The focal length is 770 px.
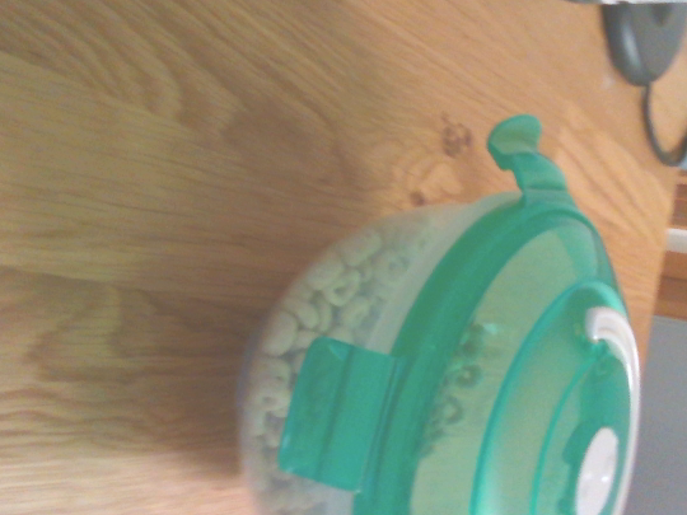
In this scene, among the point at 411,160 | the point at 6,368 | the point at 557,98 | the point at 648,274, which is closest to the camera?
the point at 6,368

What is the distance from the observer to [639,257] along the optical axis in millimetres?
604

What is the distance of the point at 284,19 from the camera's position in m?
0.27

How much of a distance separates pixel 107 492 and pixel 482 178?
0.776 ft

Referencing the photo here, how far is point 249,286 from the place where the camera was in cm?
28.3

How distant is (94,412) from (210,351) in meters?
0.05

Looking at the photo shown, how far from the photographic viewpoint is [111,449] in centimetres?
25.0

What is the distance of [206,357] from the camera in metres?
0.27

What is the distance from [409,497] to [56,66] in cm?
14.8

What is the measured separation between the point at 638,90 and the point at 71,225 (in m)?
0.45

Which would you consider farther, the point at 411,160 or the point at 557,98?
the point at 557,98

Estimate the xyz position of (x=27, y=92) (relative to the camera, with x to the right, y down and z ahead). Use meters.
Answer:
(-0.085, -0.045, 0.210)

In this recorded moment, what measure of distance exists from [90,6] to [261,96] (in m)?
0.07

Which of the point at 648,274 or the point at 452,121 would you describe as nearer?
the point at 452,121

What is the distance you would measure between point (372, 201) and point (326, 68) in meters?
0.06

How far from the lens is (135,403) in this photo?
0.26 metres

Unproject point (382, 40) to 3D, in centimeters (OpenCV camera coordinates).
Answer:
(1.6, -9.0, 31.8)

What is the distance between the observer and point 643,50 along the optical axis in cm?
50.0

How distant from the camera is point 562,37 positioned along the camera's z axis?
444 mm

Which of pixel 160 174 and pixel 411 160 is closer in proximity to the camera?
pixel 160 174

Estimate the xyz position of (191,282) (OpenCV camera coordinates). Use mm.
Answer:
(-52, 9, 264)

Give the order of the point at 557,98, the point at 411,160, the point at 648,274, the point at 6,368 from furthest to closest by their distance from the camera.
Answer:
the point at 648,274
the point at 557,98
the point at 411,160
the point at 6,368

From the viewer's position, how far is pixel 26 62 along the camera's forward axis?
20.8 cm
